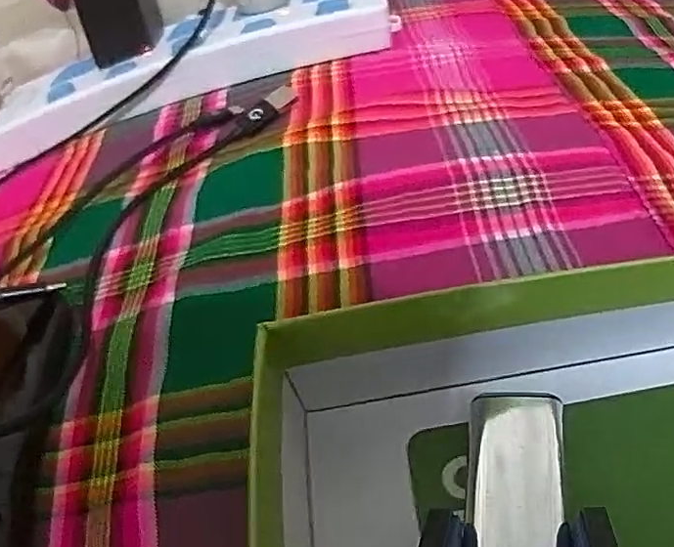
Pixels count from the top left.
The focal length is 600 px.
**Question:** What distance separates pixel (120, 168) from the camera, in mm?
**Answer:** 254 mm

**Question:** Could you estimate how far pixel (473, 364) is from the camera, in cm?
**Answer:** 14.3 cm

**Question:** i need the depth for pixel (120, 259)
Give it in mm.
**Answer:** 228 mm

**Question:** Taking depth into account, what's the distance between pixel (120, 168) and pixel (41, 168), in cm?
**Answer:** 9.5 cm

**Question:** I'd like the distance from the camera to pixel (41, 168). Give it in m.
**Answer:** 0.312 m

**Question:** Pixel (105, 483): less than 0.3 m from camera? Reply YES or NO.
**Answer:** YES

